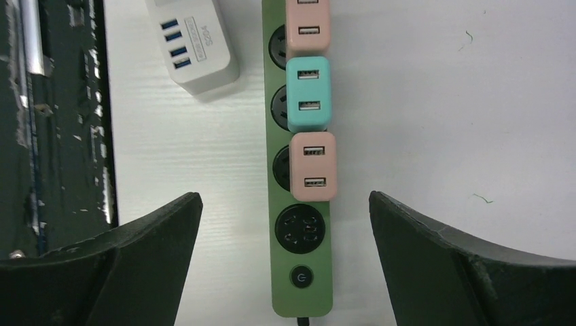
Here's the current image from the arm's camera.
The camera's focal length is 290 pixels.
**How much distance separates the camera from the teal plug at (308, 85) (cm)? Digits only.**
16.8

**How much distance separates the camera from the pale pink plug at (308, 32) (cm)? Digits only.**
17.1

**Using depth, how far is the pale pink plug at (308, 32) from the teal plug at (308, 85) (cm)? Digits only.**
3.2

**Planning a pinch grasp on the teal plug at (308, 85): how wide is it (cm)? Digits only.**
2.5

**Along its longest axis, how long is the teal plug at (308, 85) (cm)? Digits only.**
4.2

